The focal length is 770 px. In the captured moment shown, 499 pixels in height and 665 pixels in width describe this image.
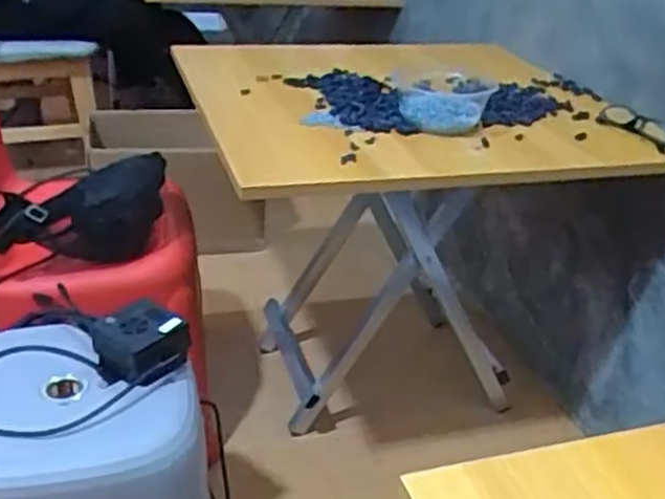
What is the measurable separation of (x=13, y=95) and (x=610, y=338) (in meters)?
1.591

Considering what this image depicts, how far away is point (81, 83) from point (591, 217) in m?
1.187

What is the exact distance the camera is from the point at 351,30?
2.031 meters

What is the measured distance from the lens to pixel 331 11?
194.8 cm

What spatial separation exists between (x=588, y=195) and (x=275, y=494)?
0.698 metres

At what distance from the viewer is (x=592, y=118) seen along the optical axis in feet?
3.496

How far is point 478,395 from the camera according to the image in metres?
1.419

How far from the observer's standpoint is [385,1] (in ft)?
6.430

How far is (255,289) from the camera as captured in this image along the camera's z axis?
5.683 ft

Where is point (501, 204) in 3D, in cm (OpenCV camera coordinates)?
(32.3, -8.5, 146.3)

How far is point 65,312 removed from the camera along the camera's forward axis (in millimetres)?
897

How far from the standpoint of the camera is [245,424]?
120.7cm

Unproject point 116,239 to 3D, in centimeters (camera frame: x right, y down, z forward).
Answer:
(-28.5, -1.3, 102.1)

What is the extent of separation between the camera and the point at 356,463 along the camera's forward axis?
3.701ft

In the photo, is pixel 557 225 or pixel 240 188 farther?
pixel 557 225

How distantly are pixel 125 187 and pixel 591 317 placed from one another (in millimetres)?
784

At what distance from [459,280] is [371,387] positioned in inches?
13.82

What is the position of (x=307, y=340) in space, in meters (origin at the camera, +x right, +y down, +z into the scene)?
(-0.046, 0.167, 1.412)

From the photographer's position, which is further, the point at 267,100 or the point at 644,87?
the point at 644,87

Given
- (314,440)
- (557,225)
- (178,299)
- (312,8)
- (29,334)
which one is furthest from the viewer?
(312,8)

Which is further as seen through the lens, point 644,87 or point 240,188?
point 644,87

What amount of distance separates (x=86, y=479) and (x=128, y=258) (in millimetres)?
395

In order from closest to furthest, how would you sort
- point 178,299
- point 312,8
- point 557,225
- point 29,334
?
point 29,334 < point 178,299 < point 557,225 < point 312,8
